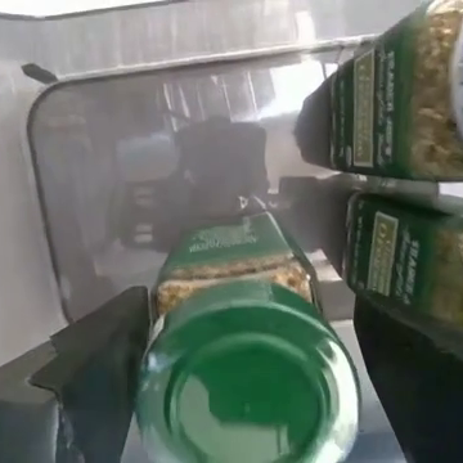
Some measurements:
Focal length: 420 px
Input: In which direction and by how much should the end effector translate sideways to align with the upright green-lidded jar at column 247, row 385? In centimetres, please. Reply in plain English.
Output: Probably 0.5 cm to the left.
